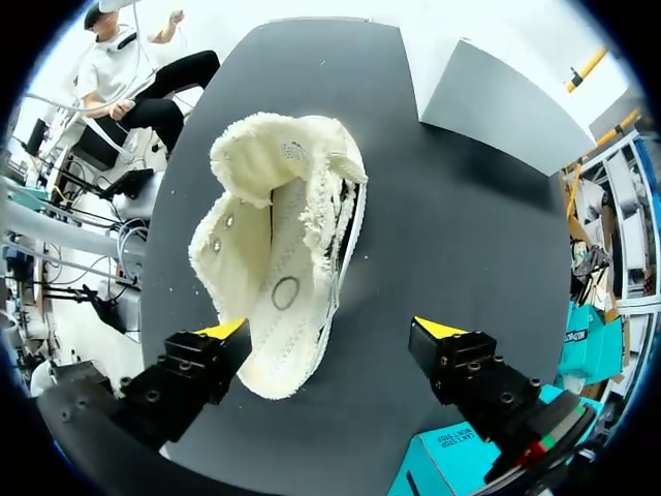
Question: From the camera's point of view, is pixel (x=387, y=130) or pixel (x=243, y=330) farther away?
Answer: pixel (x=387, y=130)

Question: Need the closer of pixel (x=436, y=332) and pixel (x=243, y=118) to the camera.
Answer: pixel (x=436, y=332)

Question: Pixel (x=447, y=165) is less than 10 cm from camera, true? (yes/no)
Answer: no

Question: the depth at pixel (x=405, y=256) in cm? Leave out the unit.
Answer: 20.9

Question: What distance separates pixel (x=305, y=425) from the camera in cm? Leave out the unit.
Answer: 17.7

